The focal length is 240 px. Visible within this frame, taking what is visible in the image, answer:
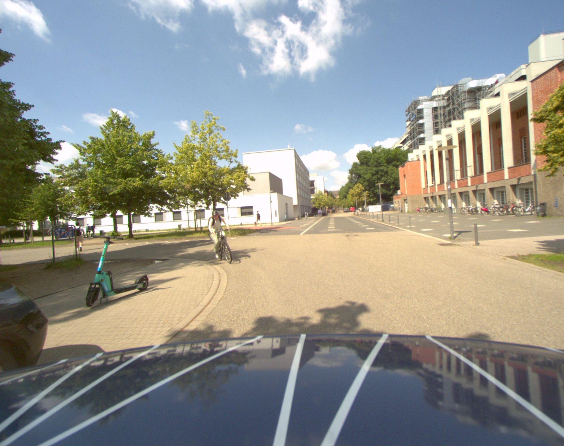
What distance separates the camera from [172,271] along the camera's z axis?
7974 mm

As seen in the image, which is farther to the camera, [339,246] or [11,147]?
[339,246]

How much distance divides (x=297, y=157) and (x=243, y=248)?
163ft

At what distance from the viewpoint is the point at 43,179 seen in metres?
9.32

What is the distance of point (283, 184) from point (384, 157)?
37.2 metres

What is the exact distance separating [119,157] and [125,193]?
2514mm

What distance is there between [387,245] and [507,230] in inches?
250

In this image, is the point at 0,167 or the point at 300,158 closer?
the point at 0,167

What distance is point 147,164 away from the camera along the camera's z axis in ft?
63.2

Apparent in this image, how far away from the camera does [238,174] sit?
17.0m

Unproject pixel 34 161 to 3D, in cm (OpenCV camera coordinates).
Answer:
(-739, -188, 799)

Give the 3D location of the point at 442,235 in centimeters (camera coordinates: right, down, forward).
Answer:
(790, 60, 1122)

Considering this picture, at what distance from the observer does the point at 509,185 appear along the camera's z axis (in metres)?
19.5

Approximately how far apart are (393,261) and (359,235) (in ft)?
20.9

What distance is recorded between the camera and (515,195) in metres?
19.4

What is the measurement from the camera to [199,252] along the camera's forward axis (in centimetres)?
1178

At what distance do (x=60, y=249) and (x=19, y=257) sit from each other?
107 inches

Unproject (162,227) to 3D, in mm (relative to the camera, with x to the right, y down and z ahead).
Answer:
(-18987, 691, 41236)

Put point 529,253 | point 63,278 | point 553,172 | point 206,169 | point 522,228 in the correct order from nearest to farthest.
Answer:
1. point 553,172
2. point 529,253
3. point 63,278
4. point 522,228
5. point 206,169

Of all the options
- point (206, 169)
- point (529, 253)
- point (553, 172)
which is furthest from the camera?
point (206, 169)

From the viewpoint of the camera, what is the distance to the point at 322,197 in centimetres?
5407

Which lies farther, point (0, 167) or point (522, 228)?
point (522, 228)

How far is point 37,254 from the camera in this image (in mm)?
16842
